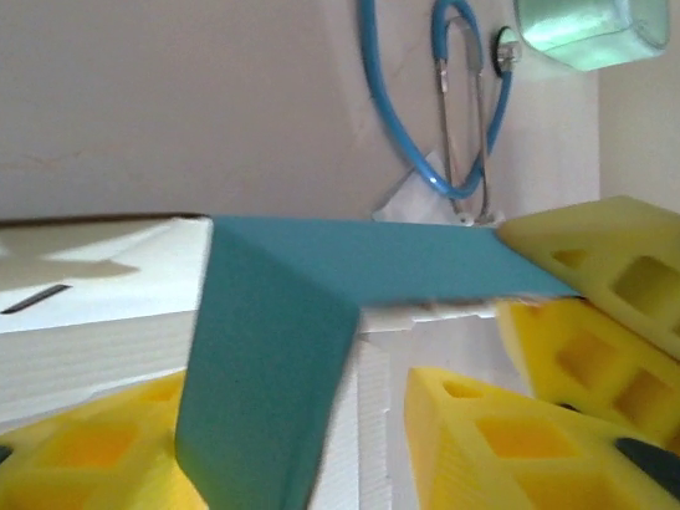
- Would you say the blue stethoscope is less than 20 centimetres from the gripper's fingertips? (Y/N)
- N
